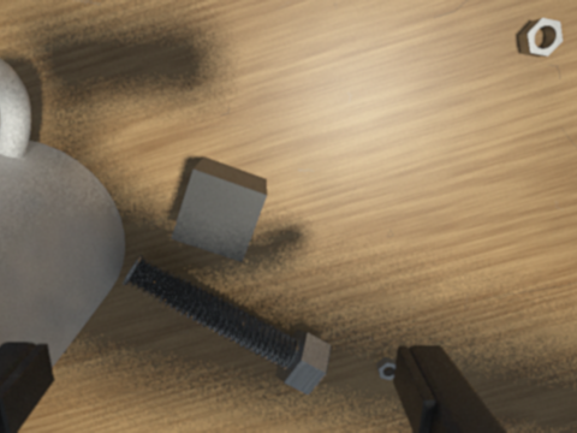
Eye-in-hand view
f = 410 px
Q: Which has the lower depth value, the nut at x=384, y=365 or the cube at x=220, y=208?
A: The cube is in front.
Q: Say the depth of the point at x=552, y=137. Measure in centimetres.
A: 18.7 cm, roughly.
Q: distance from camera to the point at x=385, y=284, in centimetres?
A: About 20.4 cm.
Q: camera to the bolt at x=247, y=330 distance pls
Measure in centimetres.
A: Maybe 18.8 cm.
